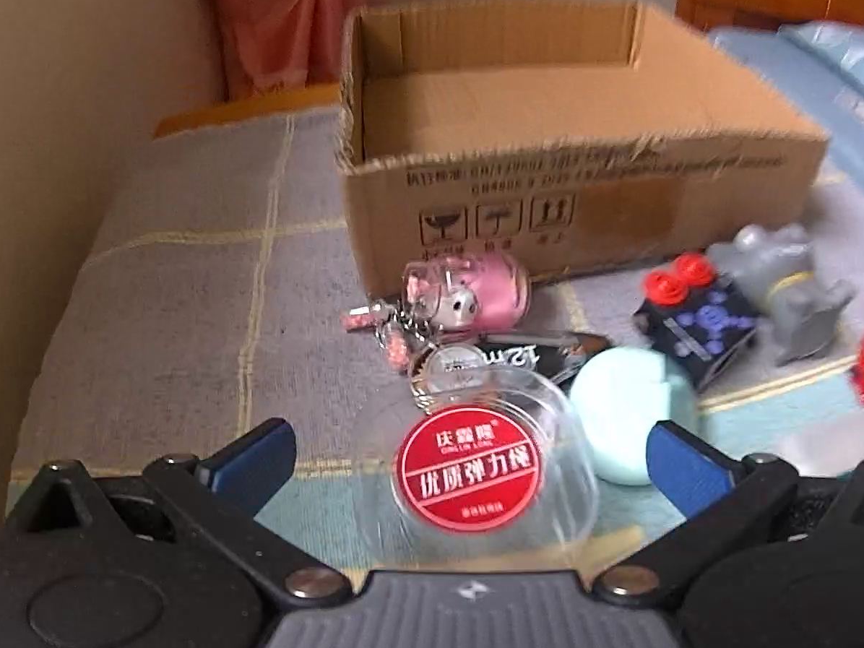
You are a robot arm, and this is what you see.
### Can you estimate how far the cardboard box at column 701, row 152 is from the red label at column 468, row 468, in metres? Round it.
About 0.18 metres.

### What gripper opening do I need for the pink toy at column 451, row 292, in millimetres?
About 33 millimetres.

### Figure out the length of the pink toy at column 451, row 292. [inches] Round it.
About 2 inches.

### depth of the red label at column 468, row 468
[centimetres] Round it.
About 16 centimetres.

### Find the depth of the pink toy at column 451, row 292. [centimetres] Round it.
About 23 centimetres.

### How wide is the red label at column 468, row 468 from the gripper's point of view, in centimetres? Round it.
About 4 centimetres.

